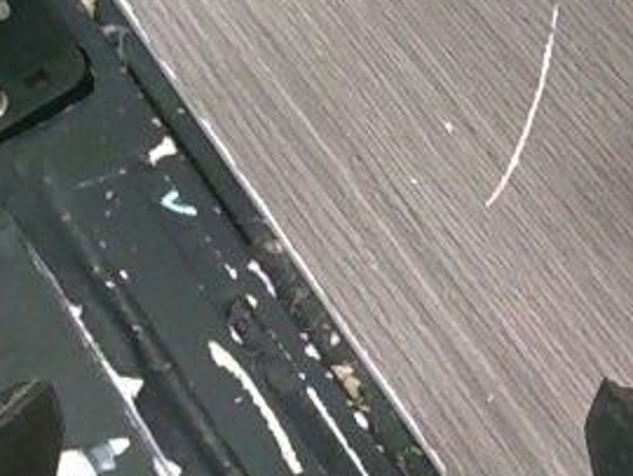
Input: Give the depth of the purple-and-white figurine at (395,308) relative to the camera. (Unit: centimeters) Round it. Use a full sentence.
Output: I don't see the purple-and-white figurine anywhere in the frame.
Input: Please verify whether the lens is less than 50 centimetres from the spot at (362,467).
Output: Yes.
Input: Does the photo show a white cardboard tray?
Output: No.
Input: Is a black rail visible?
Output: Yes.
Input: Tell me the distance between the camera and the spot at (352,413). (Unit: centimeters) Round it. Tell me briefly.
Output: The spot at (352,413) sits about 28 centimetres away.
